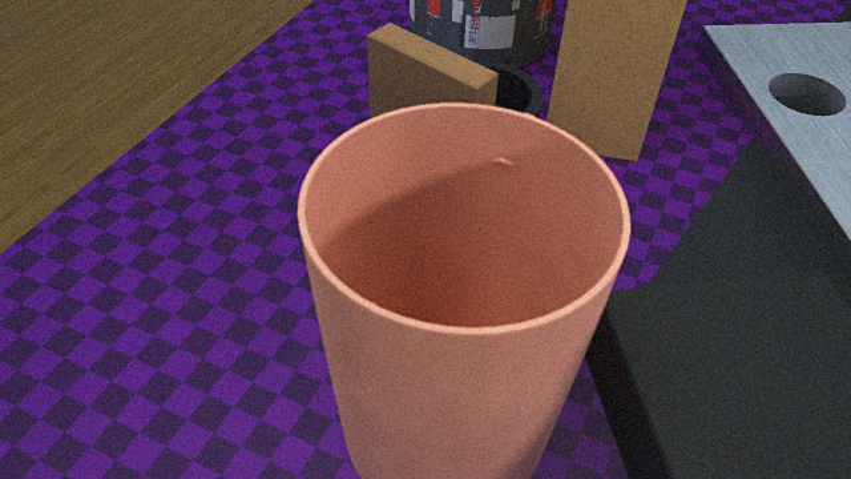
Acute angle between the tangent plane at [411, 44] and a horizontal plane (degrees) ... 1
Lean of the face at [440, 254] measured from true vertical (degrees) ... 3
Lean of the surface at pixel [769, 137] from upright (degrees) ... 1
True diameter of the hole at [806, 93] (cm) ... 3.4
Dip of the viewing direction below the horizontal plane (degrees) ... 46
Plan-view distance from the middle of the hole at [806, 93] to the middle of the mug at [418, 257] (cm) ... 23.5
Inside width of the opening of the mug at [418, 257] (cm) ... 6.9
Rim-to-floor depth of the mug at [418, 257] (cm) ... 9.2
